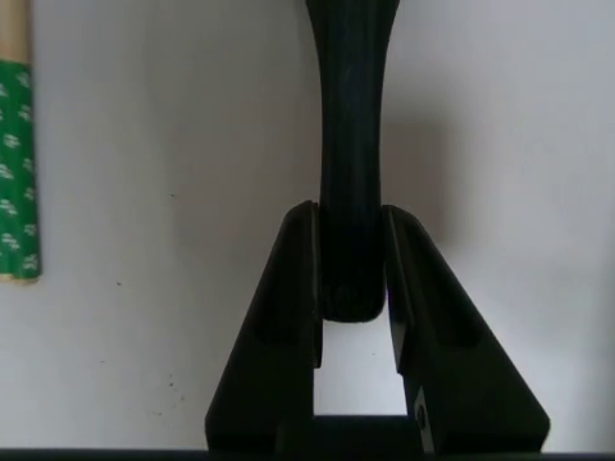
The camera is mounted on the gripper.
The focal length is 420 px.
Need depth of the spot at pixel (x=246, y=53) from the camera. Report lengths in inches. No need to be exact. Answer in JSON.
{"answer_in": 6}

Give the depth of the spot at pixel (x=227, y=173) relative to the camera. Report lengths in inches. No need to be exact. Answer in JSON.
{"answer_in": 6}

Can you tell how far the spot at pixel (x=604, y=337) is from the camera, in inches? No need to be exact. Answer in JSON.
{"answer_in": 7}

